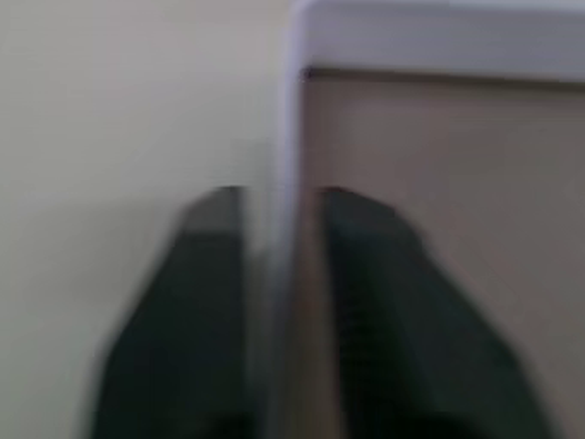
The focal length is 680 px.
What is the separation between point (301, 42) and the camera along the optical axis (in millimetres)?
112

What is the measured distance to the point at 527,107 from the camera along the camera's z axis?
124 millimetres

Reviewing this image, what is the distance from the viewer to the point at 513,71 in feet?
0.406

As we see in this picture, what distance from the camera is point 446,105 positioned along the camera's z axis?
0.400ft

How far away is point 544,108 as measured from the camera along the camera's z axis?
0.407 ft

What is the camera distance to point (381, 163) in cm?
11.5

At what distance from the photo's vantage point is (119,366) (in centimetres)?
6.7

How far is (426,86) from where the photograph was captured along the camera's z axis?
12.3 cm
